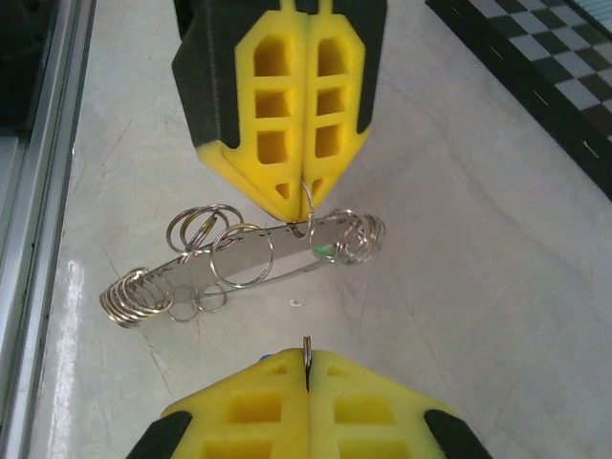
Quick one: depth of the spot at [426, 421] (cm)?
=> Approx. 6.1 cm
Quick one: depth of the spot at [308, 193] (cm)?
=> Approx. 11.9 cm
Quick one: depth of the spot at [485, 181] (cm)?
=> Approx. 37.7 cm
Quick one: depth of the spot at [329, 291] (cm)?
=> Approx. 28.8 cm
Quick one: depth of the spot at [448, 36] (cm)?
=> Approx. 49.1 cm
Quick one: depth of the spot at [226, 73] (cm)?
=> Approx. 9.1 cm
